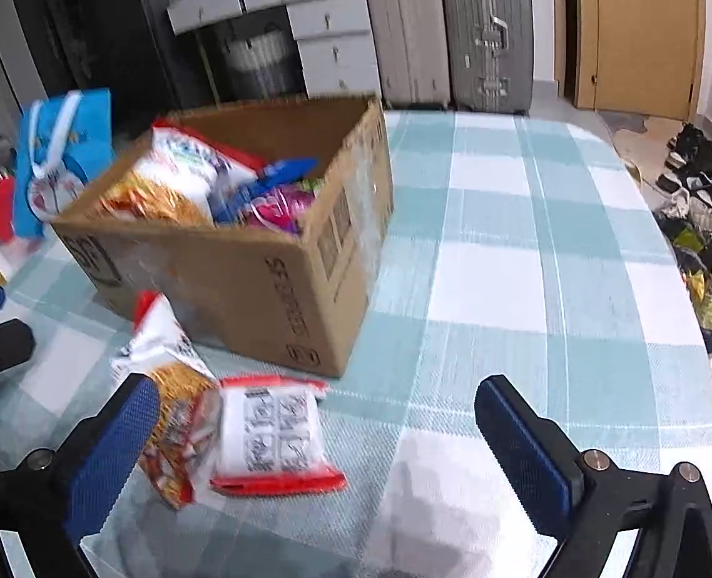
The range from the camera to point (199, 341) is 234 millimeters.
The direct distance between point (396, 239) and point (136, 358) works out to 199 millimeters.
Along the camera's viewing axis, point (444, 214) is 301 millimeters out.
